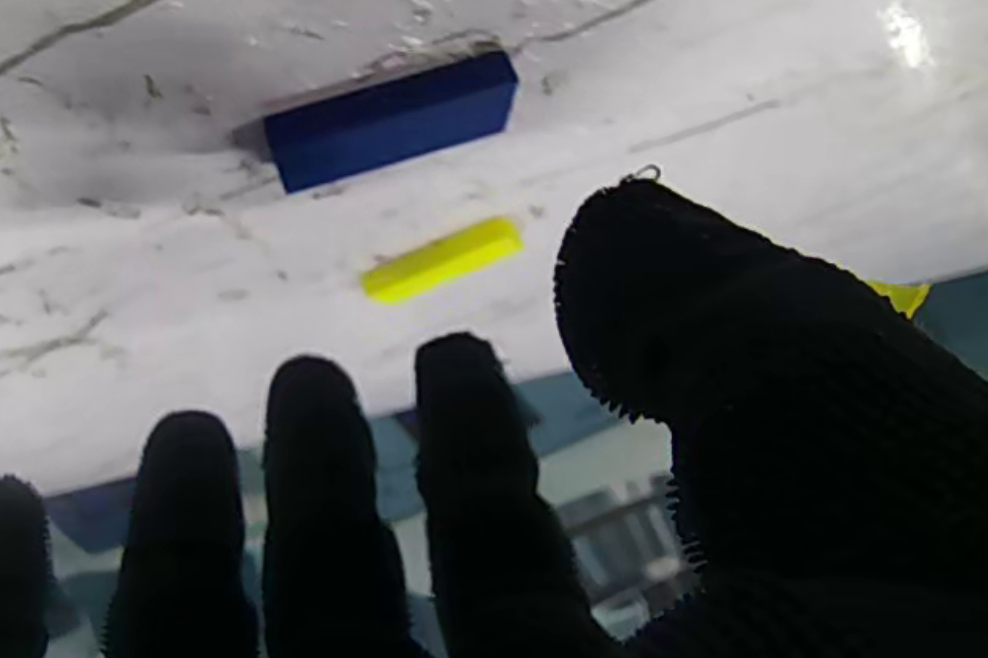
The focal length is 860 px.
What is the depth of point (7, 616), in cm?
12.0
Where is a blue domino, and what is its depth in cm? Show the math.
Position in the image: (390, 118)
Edges: (270, 157), (518, 85)
Apparent size = √((518 - 270)² + (157 - 85)²) = 258 px
Actual size ≈ 4.4 cm
Depth = focal length × actual size / apparent size = 860 × 4.4 / 258 = 14.7 cm
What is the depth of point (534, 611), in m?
0.11
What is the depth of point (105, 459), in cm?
38.8
